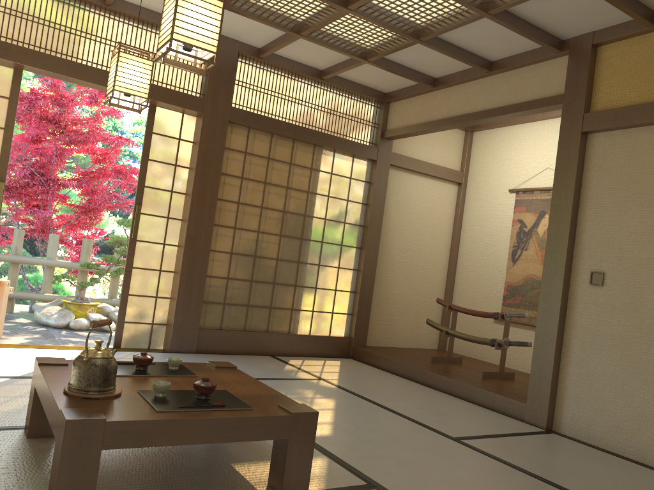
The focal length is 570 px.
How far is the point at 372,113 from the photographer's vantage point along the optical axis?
252 inches

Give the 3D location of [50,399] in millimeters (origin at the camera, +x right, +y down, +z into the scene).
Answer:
(-1066, 595, 2186)

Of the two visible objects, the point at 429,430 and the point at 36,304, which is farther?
the point at 36,304

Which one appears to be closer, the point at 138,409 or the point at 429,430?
the point at 138,409

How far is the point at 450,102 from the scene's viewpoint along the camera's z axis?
557 cm

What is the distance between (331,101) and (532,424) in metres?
3.74

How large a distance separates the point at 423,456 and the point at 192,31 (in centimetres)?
248

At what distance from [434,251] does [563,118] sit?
2.84m

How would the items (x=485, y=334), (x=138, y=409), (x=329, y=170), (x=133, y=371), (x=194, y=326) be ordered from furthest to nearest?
(x=485, y=334)
(x=329, y=170)
(x=194, y=326)
(x=133, y=371)
(x=138, y=409)

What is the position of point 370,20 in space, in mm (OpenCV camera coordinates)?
(334, -1737, 4383)

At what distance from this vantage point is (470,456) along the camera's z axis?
324 centimetres

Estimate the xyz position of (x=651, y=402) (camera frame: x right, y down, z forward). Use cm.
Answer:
(208, 101, 364)

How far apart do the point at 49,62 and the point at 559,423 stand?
483cm

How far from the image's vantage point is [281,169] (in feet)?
19.0

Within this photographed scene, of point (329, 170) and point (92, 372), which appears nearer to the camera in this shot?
point (92, 372)

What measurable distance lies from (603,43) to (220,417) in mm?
3864

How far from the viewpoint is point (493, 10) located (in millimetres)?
3970

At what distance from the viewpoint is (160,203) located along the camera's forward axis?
17.3 feet

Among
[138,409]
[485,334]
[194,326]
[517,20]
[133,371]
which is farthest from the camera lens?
[485,334]

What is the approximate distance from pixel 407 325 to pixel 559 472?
11.9 feet

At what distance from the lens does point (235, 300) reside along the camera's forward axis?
5.59 meters

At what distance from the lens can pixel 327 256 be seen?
6151 millimetres

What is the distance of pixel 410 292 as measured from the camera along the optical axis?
22.2ft
